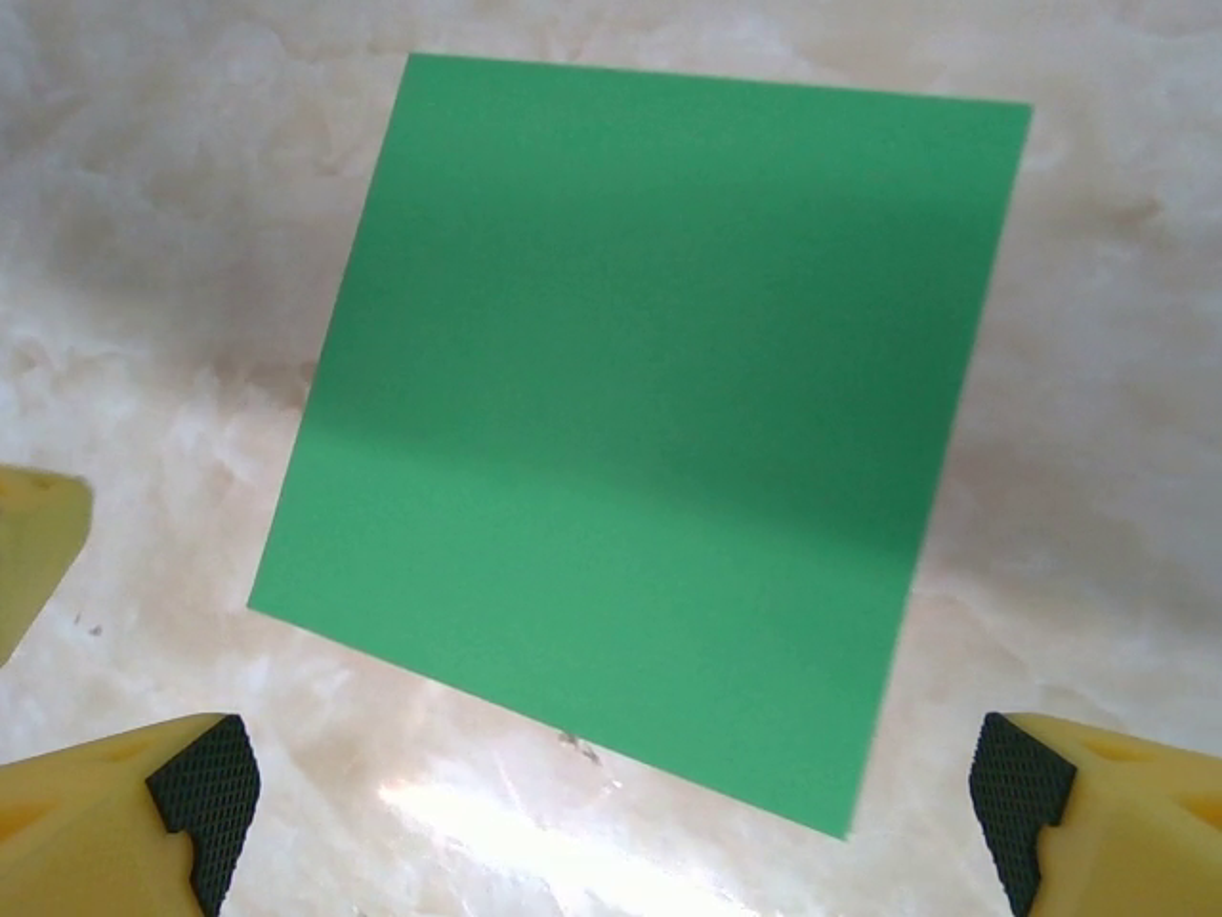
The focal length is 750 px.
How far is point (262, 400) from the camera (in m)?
0.250
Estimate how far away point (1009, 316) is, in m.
0.186
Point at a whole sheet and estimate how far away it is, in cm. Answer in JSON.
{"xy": [631, 421], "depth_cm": 21.2}
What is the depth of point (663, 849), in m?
0.196
